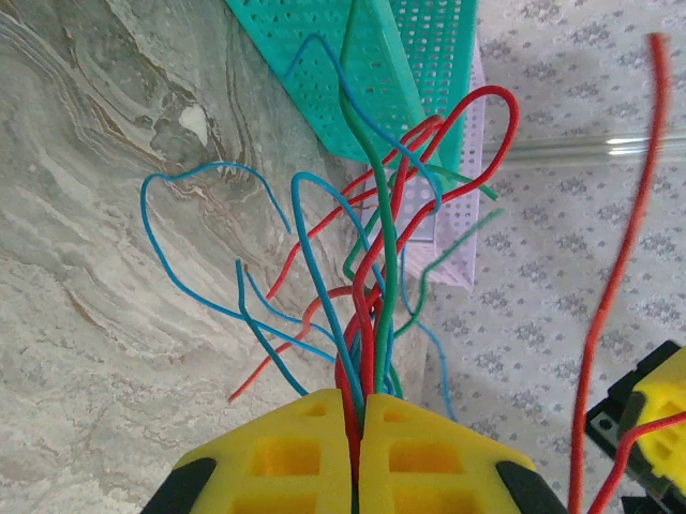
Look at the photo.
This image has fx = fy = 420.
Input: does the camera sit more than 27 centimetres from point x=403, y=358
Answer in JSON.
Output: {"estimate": true}
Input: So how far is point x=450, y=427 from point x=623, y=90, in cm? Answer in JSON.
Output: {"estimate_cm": 79.1}
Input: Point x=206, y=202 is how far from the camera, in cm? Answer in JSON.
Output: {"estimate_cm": 23.7}
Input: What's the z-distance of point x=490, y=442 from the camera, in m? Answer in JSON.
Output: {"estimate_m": 0.068}
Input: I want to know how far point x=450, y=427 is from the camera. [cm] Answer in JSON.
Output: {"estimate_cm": 7.3}
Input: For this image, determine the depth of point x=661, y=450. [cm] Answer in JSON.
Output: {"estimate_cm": 16.6}
